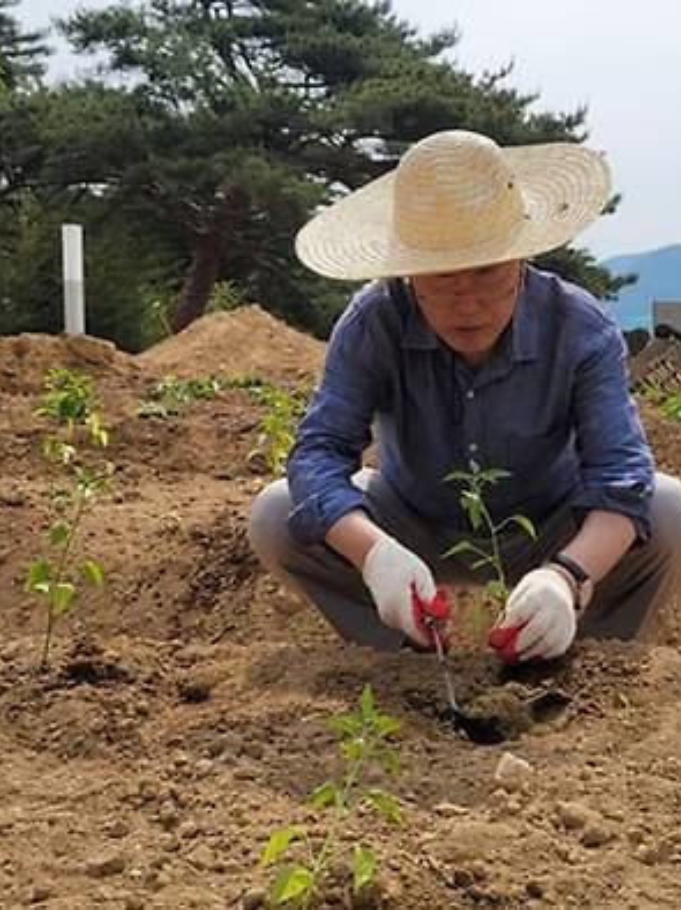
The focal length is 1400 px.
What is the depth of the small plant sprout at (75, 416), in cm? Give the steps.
Endpoints: (67, 368), (67, 461)
Real size ≈ 36.4 cm
Apparent size = 461 - 368 = 93 px
Depth = focal length * real size / apparent size = 1400 * 36.4 / 93 = 548.0 cm
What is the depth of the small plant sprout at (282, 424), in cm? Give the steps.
Endpoints: (283, 385), (270, 474)
Real size ≈ 34.8 cm
Apparent size = sqrt((283 - 270)^2 + (474 - 385)^2) = 90 px
Depth = focal length * real size / apparent size = 1400 * 34.8 / 90 = 541.3 cm
